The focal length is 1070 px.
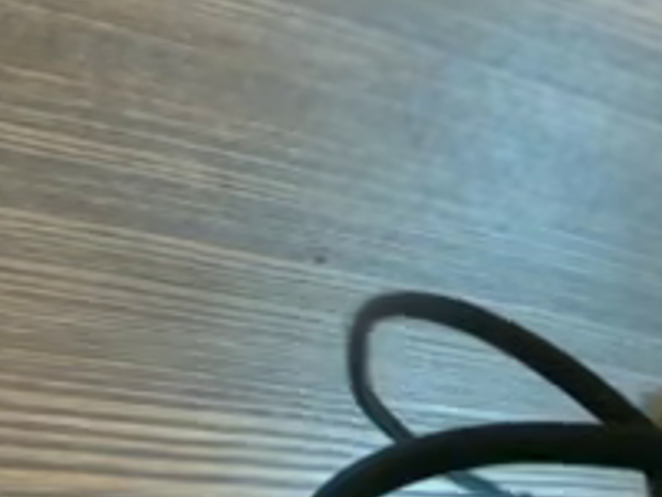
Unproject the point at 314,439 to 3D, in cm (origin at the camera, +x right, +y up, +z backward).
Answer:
(-0.5, -5.5, -31.1)

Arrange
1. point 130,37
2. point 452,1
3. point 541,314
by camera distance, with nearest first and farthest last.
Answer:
point 130,37 < point 452,1 < point 541,314

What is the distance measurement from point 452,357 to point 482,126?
0.070 meters

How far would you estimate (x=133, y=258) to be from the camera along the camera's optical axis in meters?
0.270

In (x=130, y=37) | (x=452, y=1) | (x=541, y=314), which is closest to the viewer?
(x=130, y=37)

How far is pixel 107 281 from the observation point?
0.883 feet

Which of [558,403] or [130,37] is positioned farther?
[558,403]

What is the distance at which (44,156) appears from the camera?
0.826 ft

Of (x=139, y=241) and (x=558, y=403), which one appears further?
(x=558, y=403)

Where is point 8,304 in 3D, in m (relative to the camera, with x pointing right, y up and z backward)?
(-0.080, -0.014, -0.262)

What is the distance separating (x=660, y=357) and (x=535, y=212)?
0.251 ft

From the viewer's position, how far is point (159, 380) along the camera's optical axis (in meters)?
0.285

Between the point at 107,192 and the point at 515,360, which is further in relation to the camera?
the point at 515,360

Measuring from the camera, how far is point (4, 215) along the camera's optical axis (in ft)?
0.832

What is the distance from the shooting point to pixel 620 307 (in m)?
0.337

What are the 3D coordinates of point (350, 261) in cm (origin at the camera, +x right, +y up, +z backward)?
(0.5, -0.3, -29.4)

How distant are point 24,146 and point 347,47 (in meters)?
0.084

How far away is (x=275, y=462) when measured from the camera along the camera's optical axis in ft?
1.013

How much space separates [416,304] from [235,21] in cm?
9.9

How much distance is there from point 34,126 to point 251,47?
2.20 inches

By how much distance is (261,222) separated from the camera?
0.280 meters

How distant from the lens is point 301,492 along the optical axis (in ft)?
1.038

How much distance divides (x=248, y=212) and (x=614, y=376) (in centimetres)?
14.0
